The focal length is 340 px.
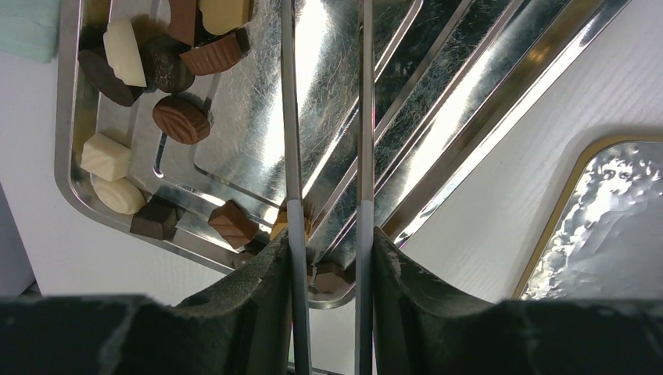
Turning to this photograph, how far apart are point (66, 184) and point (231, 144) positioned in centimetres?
13.9

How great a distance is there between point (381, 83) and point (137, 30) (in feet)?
0.48

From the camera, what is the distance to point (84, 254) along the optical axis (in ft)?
1.05

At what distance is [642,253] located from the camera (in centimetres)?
25.5

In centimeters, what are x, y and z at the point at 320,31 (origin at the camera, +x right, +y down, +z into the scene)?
(-0.9, -8.9, 19.1)

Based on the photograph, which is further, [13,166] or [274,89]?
[13,166]

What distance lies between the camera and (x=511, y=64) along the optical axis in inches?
7.52

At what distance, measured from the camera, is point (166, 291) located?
0.34m

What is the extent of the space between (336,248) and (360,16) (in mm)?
175

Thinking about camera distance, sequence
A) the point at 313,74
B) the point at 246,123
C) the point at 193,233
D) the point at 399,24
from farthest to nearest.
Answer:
1. the point at 193,233
2. the point at 246,123
3. the point at 313,74
4. the point at 399,24

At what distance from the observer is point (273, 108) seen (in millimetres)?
220

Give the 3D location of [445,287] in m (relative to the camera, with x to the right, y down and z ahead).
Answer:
(0.026, 0.024, 0.080)

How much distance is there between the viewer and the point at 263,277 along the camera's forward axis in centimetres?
8.7

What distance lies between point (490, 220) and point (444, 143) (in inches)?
3.05

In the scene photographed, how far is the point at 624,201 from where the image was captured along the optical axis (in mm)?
232

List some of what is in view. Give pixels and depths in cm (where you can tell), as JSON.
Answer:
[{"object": "loose chocolate", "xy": [181, 119], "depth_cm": 21.2}, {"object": "long tweezers", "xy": [292, 156]}, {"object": "steel tray", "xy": [65, 133], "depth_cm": 23.2}]

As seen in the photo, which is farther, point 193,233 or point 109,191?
point 193,233

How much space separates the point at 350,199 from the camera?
0.836 ft
